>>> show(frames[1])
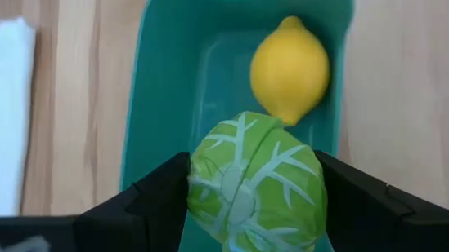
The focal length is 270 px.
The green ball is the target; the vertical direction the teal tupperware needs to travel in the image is down.
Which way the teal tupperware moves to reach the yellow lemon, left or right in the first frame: right.
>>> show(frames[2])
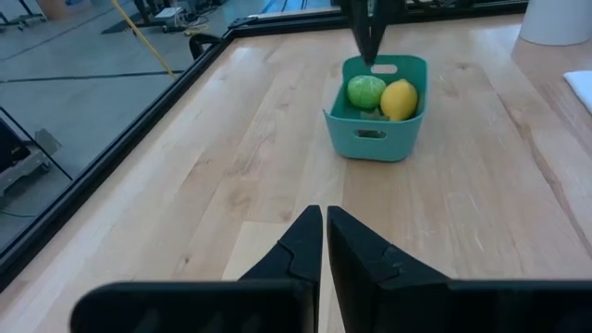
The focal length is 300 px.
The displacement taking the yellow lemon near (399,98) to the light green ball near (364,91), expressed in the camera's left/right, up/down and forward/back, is 35 mm to the left, 16 mm up and 26 mm forward.
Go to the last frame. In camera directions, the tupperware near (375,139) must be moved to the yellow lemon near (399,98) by 41 mm to the right, 54 mm up and 52 mm forward.
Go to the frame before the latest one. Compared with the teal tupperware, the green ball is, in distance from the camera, closer.
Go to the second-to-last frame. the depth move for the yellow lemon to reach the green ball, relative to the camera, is closer
